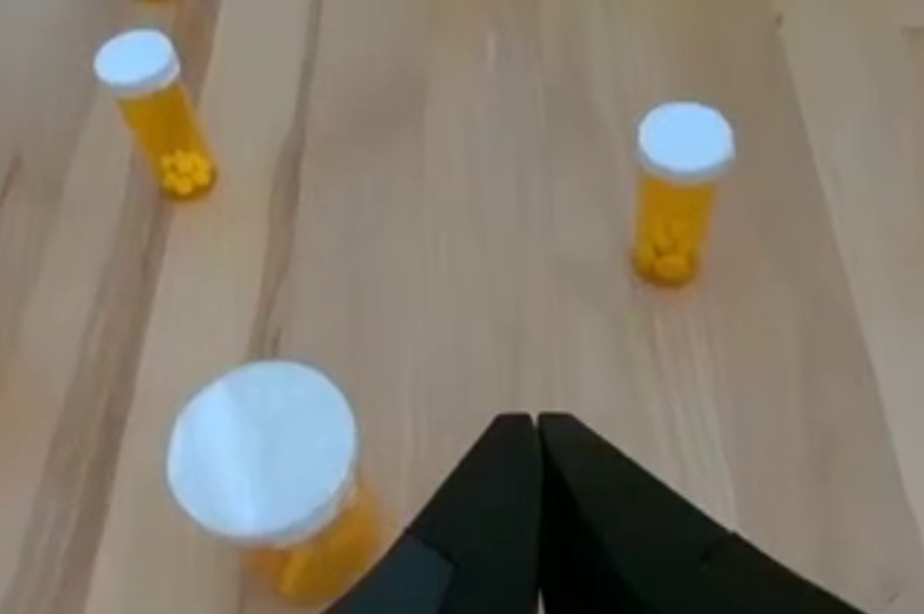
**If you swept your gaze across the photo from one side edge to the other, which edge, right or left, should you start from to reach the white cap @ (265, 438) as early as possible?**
left

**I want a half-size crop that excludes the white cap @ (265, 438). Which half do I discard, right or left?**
left

